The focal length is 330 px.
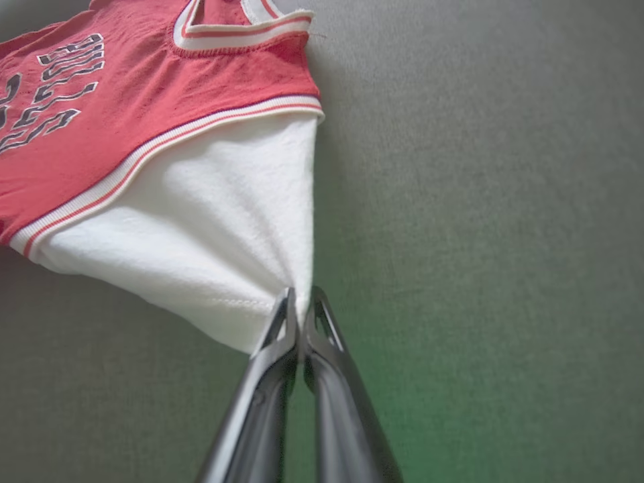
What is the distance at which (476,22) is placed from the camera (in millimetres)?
234

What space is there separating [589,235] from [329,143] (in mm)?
133

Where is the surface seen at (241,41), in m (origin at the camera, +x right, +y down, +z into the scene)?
(-0.053, -0.132, 0.215)

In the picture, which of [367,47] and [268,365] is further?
[367,47]

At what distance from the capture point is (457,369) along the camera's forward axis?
141 mm

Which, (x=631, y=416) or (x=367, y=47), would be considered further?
(x=367, y=47)

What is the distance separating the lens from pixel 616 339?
0.140 meters

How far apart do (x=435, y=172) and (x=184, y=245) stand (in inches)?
5.15

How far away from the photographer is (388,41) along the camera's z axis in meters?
0.233

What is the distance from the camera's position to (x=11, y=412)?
0.489 ft

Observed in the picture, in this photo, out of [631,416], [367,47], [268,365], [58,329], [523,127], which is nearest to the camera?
[268,365]

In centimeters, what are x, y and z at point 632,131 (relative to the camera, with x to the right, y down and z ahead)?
(16.3, -5.8, 18.0)

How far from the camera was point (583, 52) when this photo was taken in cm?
21.1

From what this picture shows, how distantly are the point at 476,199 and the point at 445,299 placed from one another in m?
0.055

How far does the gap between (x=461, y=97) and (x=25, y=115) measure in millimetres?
303

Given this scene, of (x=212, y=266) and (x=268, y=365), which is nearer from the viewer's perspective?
(x=268, y=365)

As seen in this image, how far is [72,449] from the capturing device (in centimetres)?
14.1

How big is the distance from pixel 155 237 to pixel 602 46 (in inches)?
11.28

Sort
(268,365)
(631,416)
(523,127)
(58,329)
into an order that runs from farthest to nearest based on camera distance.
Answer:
1. (523,127)
2. (58,329)
3. (631,416)
4. (268,365)

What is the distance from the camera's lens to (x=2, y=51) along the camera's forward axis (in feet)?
0.912

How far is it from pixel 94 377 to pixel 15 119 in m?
0.211

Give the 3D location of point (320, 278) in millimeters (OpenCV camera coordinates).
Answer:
(-1, 18, 159)

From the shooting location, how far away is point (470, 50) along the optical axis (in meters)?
0.221
